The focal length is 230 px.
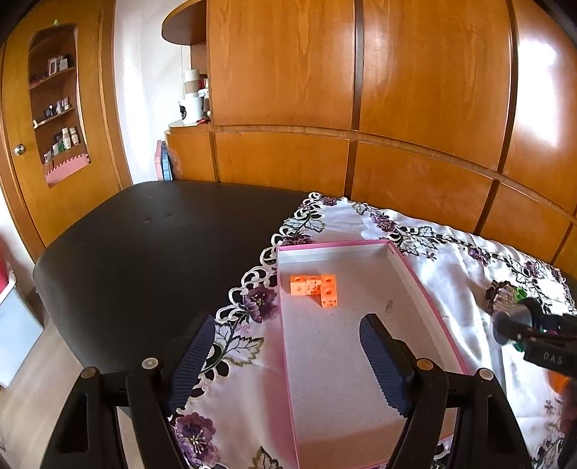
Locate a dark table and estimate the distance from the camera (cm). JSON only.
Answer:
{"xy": [155, 253], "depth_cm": 38.3}

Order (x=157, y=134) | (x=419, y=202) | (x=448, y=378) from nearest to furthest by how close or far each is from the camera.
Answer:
(x=448, y=378) → (x=419, y=202) → (x=157, y=134)

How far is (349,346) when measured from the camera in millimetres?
235

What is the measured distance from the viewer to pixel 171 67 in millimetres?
957

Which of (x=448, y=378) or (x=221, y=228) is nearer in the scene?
(x=448, y=378)

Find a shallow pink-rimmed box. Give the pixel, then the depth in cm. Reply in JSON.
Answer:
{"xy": [419, 289], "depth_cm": 27.1}

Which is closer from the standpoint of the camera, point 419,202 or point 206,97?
point 419,202

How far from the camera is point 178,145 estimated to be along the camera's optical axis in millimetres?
702

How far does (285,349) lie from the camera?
233 millimetres

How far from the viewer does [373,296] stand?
29.5 cm

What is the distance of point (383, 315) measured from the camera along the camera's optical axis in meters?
0.268

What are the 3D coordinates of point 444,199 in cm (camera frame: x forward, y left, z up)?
(47.9, -38.3, 9.4)

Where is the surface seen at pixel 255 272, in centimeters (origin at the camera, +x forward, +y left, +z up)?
(34.2, 4.9, -5.6)

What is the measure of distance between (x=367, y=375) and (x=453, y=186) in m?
0.483

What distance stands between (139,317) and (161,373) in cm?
27.3

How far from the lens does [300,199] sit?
541 mm

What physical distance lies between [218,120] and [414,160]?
20.02 inches

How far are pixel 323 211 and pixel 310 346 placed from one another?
0.304 metres

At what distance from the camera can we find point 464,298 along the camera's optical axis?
0.284m
